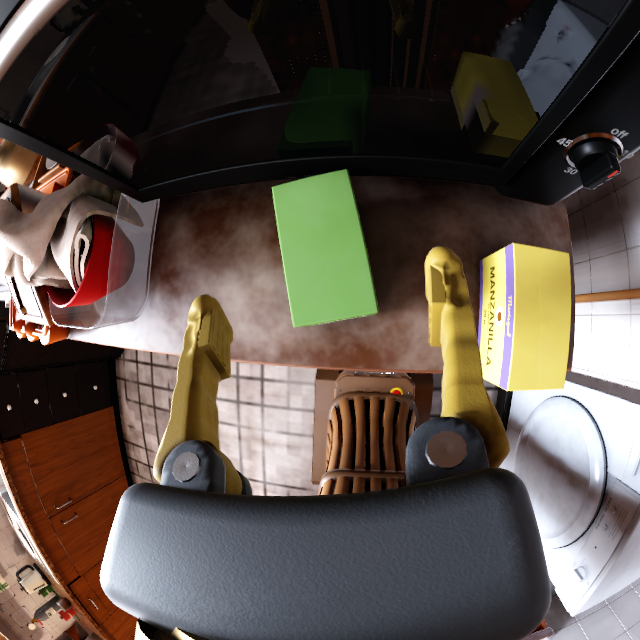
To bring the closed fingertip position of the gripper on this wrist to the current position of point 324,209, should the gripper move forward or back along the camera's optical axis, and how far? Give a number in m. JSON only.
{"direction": "forward", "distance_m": 0.055}

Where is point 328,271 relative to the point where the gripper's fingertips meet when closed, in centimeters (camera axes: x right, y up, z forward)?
(0.5, 2.0, 5.4)

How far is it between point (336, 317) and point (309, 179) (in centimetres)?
10.5

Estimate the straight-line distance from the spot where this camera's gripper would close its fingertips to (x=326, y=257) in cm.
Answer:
6.2

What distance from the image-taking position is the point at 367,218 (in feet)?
0.833

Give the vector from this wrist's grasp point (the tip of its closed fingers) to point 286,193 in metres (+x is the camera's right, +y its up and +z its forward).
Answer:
(-0.026, 0.082, 0.059)

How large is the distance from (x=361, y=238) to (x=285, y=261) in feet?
0.183

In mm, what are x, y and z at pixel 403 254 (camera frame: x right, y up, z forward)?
(78, 61, 249)

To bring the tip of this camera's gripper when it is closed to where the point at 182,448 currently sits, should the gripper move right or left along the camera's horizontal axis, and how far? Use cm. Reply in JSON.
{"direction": "left", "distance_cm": 3.9}

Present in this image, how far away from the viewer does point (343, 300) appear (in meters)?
0.188

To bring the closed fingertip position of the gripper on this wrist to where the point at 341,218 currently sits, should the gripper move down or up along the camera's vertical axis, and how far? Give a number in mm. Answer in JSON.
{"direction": "up", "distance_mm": 58}

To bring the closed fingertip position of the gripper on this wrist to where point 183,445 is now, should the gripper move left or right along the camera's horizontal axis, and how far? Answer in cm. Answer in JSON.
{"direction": "left", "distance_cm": 3.9}

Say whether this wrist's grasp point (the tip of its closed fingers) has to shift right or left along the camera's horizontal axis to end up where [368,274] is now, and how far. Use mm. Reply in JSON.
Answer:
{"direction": "right", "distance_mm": 32}

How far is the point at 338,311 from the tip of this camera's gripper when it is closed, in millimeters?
55

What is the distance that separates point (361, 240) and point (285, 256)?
55 millimetres

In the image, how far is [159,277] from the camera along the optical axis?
0.961 feet

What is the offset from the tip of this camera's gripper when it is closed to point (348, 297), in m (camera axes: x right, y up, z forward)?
(0.019, 0.002, 0.052)

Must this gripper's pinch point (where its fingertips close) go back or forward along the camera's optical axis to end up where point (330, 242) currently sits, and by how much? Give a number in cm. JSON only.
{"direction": "forward", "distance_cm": 5.4}

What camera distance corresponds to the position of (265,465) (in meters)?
1.240

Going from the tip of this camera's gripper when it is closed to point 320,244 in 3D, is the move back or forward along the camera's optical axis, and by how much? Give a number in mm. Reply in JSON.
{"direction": "forward", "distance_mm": 55}
